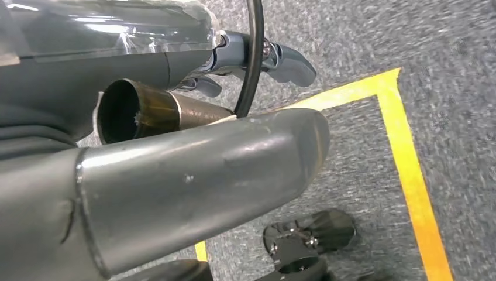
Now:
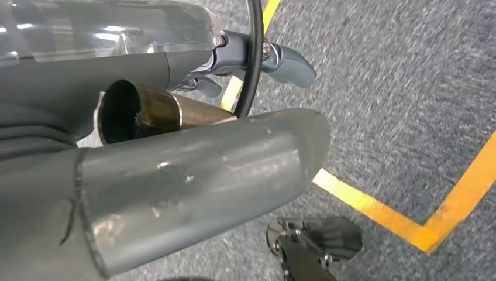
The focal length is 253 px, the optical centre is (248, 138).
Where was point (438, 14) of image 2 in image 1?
out of view
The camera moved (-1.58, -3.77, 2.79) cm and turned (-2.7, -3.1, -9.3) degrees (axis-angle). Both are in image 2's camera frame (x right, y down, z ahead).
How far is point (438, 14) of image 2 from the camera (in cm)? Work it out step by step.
In image 1: out of view, so can't triangulate
Depth by eye ≈ 56.7 cm
